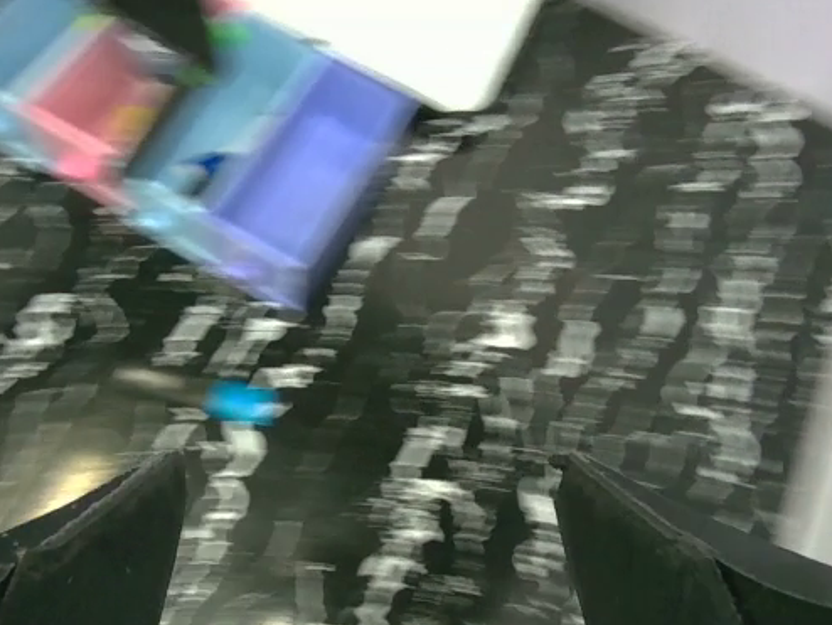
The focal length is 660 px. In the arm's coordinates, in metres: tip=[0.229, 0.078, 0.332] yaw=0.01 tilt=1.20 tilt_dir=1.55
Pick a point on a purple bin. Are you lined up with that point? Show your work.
Purple bin: at (290, 209)
Going straight down, the gripper lands at: (330, 558)
Error right in the image ≈ -0.036 m
Error up in the image ≈ 0.266 m
Image right, in the arm's axes = (cos(yaw), sin(yaw)) = (cos(0.01), sin(0.01)) = (1.000, 0.010)
Image up, in the arm's axes = (-sin(yaw), cos(yaw)) = (-0.010, 1.000)
Move = error right * image right + error up * image up = -0.036 * (1.000, 0.010) + 0.266 * (-0.010, 1.000) = (-0.039, 0.266) m
Target = tip + move = (0.229, 0.078) + (-0.039, 0.266) = (0.190, 0.344) m
Distance to move = sqrt((-0.039)^2 + 0.266^2) = 0.269 m
Lined up (within 0.02 m)? 0.269 >= 0.02, so no
